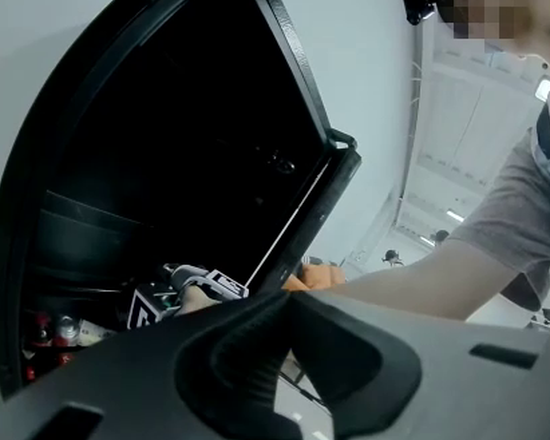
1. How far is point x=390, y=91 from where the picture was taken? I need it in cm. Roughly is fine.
Approx. 127 cm.
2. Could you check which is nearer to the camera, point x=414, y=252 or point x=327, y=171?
Point x=327, y=171.
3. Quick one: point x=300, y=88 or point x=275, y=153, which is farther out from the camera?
Point x=275, y=153.
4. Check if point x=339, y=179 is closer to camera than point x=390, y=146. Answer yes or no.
Yes.
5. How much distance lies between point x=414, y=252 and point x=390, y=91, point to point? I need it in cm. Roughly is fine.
Approx. 498 cm.
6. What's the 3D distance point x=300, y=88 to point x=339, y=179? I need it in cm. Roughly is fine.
Approx. 19 cm.
